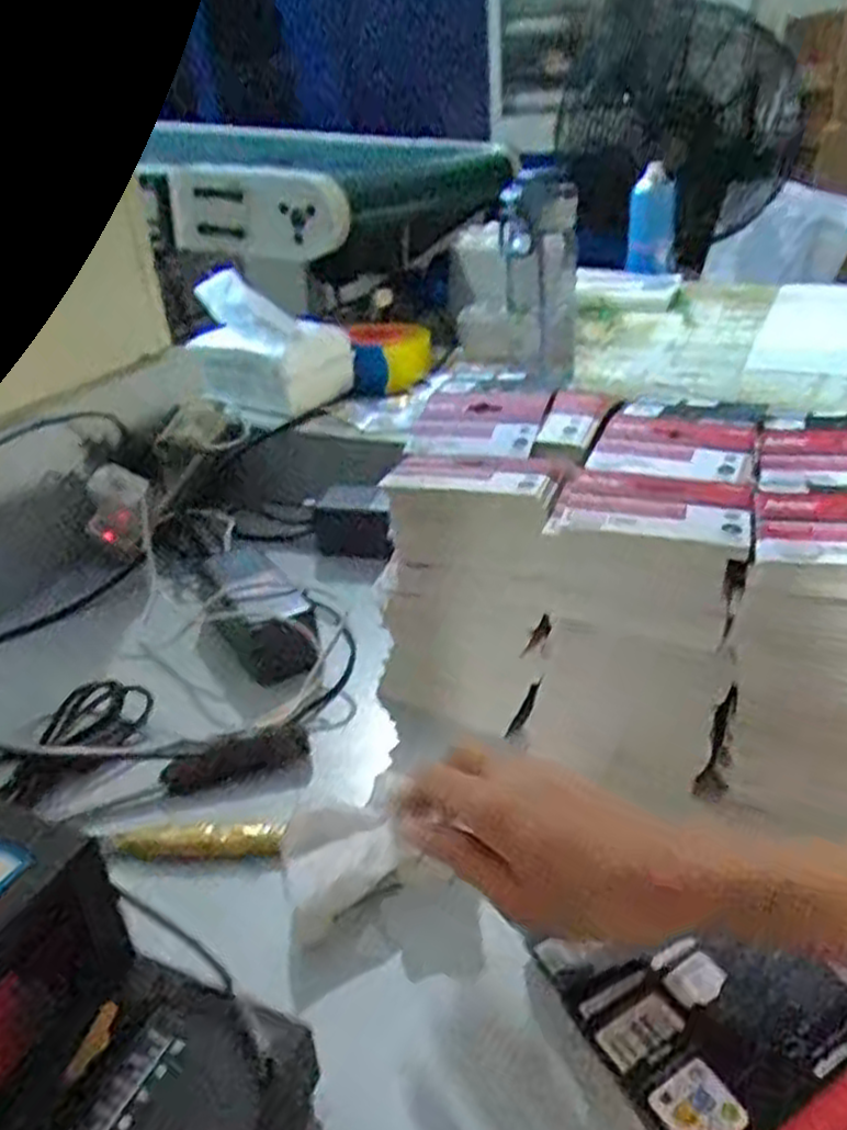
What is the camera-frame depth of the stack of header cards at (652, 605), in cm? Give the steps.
Edges: (670, 406), (627, 796)
Actual size across the line of sight ≈ 26.6 cm
Size in the image = √((670 − 627)² + (796 − 406)²) = 392 px
Focal length ≈ 840 px
Depth = focal length × actual size ÷ size in the image = 840 × 26.6 ÷ 392 = 57.0 cm
